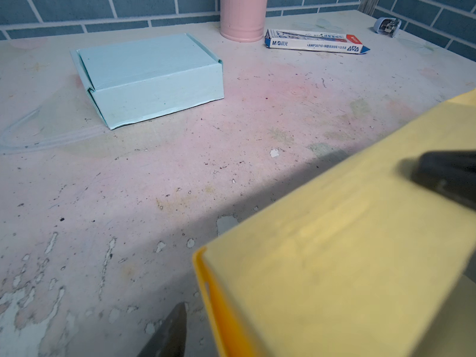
**Question:** To drop the lid out of the shot soonest, which way should the camera pan, right or left?
**Answer:** right

**Question:** Which of the gripper's sides, right or left, faces the lid from the wrist camera's view?
**Answer:** left

**Question:** One statement says the box located at (148, 78) is right of the image centre; another says it is left. Which should be accepted, the first or the second?
**Answer:** the second

